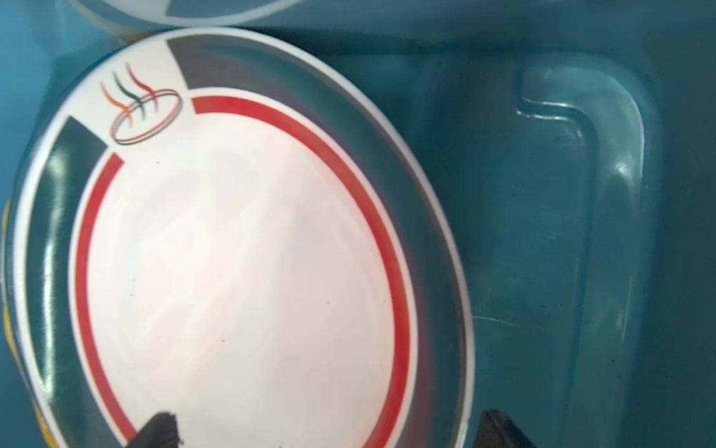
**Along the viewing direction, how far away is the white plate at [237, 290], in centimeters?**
15.2 cm

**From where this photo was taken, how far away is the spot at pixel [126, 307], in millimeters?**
165 mm

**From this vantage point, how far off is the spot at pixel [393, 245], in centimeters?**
12.6 cm

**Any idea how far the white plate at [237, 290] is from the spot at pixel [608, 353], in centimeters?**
14.4 cm

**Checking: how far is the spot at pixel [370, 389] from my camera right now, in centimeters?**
14.2 cm

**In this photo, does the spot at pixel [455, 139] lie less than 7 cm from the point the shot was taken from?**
No

